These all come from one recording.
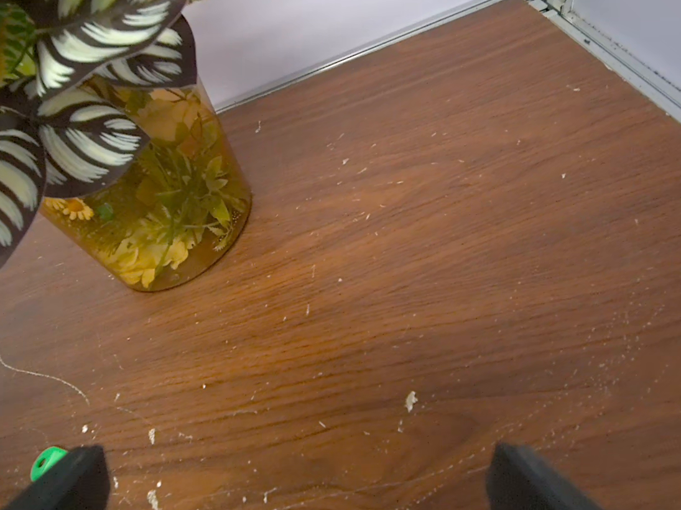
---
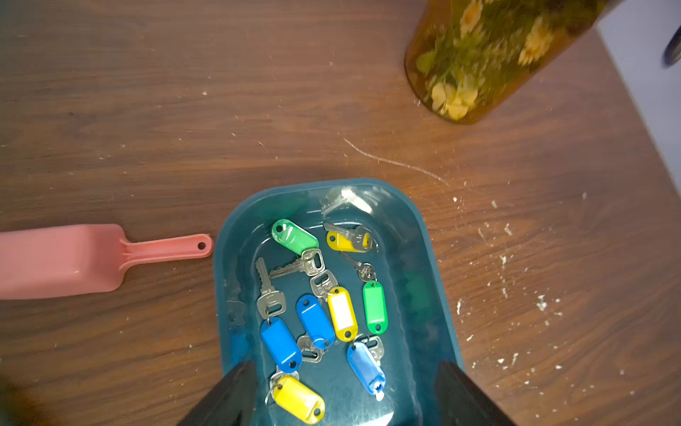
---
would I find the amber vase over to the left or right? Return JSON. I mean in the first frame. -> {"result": "left"}
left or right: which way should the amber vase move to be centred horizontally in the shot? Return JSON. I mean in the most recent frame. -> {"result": "left"}
